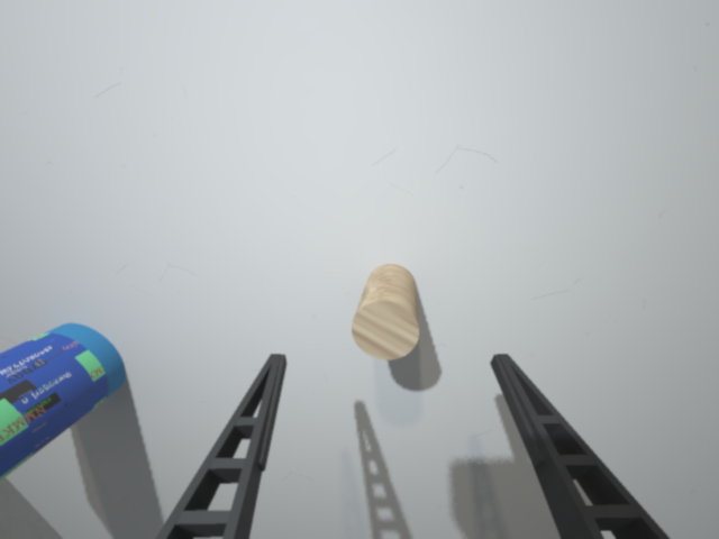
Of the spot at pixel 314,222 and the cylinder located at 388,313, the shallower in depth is the cylinder located at 388,313.
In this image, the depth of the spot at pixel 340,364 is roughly 20.6 centimetres.
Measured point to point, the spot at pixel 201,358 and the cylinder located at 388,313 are 16.9 centimetres apart.
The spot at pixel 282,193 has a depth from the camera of 17.3 centimetres.
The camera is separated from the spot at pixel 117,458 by 28.3 centimetres.
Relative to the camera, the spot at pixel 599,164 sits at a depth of 14.4 centimetres.
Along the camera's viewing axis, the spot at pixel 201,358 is 22.5 centimetres out.
